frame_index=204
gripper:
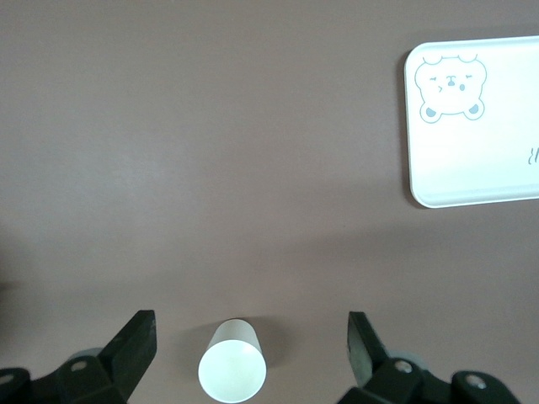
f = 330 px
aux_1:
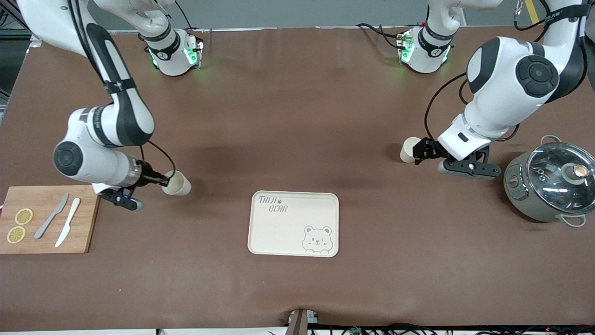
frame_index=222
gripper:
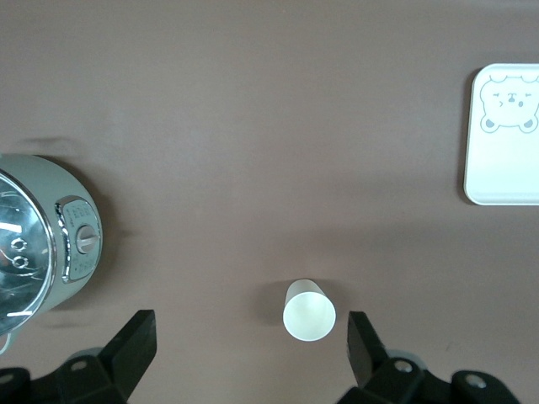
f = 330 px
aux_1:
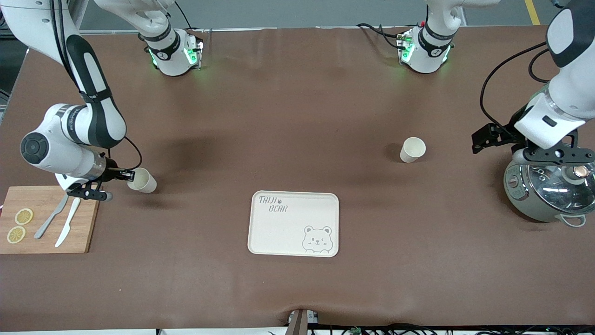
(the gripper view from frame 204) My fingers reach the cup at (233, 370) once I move 3.4cm left, 14.6cm down and 19.7cm forward.
